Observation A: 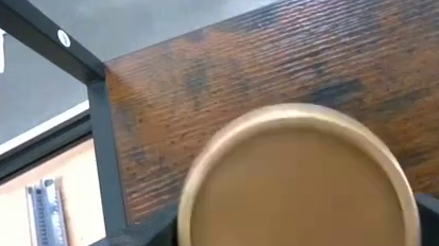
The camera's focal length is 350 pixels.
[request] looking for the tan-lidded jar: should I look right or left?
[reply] right
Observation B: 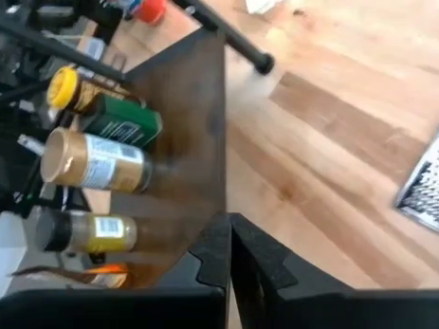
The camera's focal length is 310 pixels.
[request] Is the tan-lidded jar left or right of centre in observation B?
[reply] left
